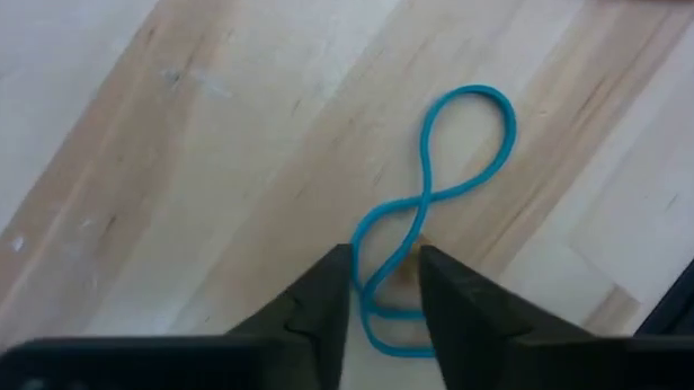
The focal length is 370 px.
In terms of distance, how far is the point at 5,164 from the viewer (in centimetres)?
7.3

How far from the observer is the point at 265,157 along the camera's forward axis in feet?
0.256

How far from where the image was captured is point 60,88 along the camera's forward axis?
7.2 cm

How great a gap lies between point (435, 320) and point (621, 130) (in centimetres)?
6.3

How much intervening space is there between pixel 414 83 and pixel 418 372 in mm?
72

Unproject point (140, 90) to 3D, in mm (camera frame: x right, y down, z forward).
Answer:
(-42, -21, 74)

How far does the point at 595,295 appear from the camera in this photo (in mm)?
92

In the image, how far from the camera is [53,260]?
0.079 meters

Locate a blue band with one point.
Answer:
[441,194]

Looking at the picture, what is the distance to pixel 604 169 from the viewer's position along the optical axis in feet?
0.281

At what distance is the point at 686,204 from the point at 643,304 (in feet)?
0.092

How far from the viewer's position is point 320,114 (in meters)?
0.077

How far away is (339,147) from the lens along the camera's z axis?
0.259 feet

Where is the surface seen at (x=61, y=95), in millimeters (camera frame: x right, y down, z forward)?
(-56, -20, 72)

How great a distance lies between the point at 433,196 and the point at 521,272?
0.031 m
